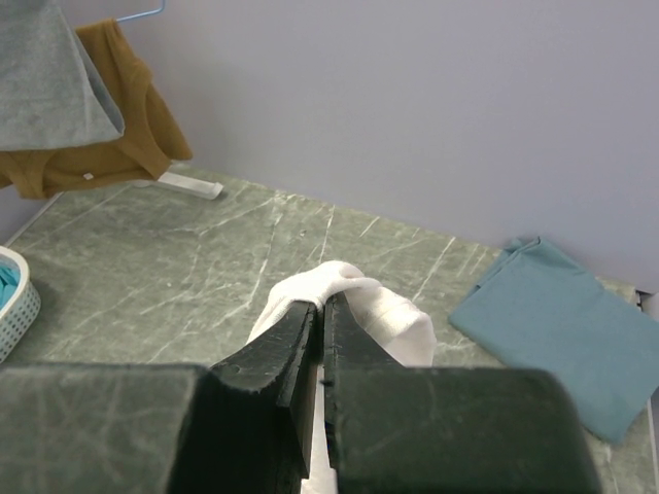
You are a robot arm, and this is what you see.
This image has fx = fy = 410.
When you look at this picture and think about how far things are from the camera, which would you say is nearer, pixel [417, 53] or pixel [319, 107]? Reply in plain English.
Should be pixel [417, 53].
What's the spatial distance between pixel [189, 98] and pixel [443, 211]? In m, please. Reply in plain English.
About 0.51 m, straight-line.
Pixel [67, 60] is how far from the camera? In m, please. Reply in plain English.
I'd say 0.50 m.
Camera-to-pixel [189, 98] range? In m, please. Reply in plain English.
Depth: 0.73 m.
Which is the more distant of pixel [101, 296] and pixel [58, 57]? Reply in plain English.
Pixel [101, 296], by depth.
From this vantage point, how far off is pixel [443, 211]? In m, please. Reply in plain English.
Roughly 0.74 m.
